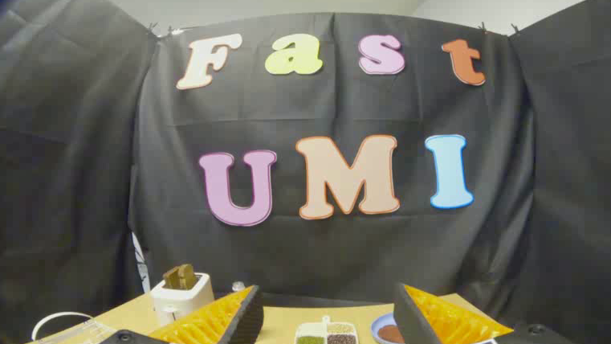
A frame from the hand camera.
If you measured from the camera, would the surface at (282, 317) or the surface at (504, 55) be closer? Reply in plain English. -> That would be the surface at (282, 317).
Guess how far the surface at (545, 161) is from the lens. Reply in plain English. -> Approximately 72.9 cm.
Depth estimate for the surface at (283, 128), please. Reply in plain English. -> 95.4 cm from the camera.
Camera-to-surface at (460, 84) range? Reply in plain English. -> The surface at (460, 84) sits about 90.7 cm away.
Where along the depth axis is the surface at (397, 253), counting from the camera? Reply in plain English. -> Estimated at 82.2 cm.
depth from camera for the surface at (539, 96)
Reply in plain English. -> I'd say 76.4 cm.
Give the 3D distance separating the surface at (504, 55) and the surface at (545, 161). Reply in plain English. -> Looks like 63.8 cm.
